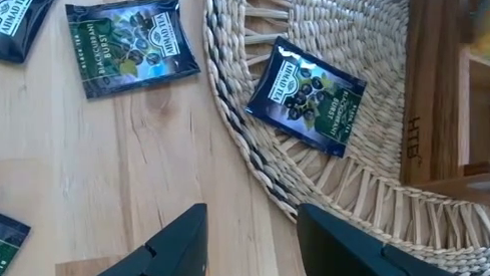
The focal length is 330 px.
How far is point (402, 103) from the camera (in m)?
0.252
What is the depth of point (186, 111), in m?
0.217
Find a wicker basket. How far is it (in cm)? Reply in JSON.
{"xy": [340, 17], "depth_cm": 25.7}
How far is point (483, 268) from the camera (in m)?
0.234
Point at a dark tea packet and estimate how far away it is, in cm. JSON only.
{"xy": [133, 52], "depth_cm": 21.3}
